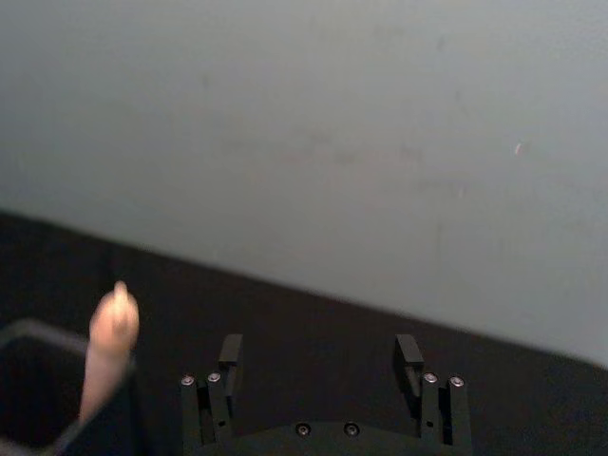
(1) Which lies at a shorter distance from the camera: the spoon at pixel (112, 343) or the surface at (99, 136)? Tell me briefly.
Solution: Should be the spoon at pixel (112, 343).
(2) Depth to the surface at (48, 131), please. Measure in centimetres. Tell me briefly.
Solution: It's roughly 46.0 cm from the lens.
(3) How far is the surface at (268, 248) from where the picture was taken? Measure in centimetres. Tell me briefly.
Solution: About 44.9 cm from the camera.
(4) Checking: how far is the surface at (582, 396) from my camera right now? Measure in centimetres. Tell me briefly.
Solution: Around 35.0 cm.
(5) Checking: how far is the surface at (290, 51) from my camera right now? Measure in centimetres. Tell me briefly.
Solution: Around 35.8 cm.
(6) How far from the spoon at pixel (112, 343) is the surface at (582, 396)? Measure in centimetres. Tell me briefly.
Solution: They're about 41.3 cm apart.
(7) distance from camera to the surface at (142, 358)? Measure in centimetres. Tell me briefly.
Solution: Its depth is about 32.7 cm.
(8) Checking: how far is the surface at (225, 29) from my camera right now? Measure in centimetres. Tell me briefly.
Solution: Somewhere near 36.4 cm.
